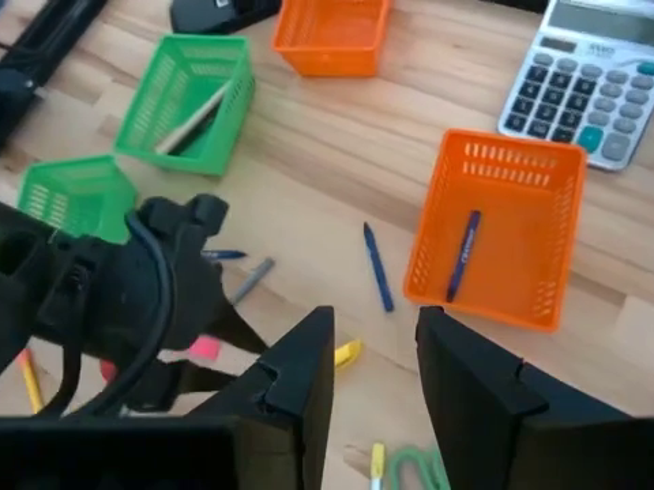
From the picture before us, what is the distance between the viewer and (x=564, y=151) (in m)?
0.348

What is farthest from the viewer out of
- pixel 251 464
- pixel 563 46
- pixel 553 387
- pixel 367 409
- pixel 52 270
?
pixel 563 46

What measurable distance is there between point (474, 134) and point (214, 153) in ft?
0.841

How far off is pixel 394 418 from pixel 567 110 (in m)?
0.315

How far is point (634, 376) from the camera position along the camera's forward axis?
1.086ft

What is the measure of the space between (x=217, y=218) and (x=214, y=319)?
0.066m

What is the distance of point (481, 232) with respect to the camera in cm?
39.5

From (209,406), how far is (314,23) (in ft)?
1.773

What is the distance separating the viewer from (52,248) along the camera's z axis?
228 millimetres

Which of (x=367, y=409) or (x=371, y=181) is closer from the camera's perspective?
(x=367, y=409)

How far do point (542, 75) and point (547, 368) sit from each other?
26.8 cm

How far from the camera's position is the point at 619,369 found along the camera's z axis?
0.335 m

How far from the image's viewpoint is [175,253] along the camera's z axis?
227 millimetres

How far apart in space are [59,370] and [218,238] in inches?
8.41

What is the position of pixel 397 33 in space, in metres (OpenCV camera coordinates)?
(0.079, -0.238, 0.495)

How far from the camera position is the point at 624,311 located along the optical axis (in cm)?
34.7

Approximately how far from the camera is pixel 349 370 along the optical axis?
0.386 metres

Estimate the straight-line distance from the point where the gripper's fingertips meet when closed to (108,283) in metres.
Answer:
0.176

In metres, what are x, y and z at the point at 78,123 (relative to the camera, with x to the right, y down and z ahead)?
(-0.318, -0.156, 0.573)

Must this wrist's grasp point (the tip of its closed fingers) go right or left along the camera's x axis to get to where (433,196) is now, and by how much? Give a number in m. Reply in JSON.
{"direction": "right", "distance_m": 0.076}

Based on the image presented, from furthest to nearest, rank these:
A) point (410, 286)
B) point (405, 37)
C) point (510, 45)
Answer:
point (405, 37)
point (510, 45)
point (410, 286)

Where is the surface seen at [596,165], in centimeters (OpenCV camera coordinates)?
(23.9, -7.1, 38.3)

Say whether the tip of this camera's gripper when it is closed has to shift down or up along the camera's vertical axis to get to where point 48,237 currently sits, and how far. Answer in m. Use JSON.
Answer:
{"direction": "up", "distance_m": 0.023}

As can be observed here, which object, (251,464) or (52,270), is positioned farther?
(52,270)

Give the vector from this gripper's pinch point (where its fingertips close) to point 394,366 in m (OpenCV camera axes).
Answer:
(0.045, 0.086, 0.269)

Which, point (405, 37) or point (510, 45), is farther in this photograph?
point (405, 37)

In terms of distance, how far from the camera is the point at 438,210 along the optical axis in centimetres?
38.5
